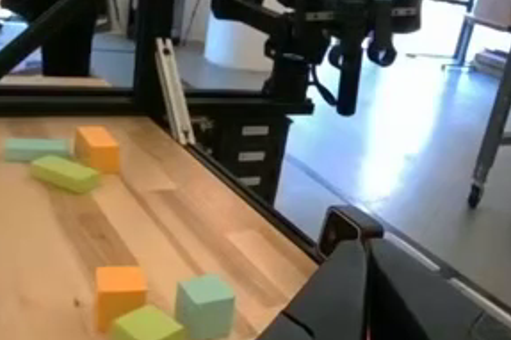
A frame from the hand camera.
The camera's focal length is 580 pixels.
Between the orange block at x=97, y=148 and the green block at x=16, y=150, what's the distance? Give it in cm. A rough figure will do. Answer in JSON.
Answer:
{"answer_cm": 8}
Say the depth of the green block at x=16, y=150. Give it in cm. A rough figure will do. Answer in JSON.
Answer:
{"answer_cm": 58}
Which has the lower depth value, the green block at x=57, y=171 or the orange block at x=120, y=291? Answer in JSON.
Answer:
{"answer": "orange block"}
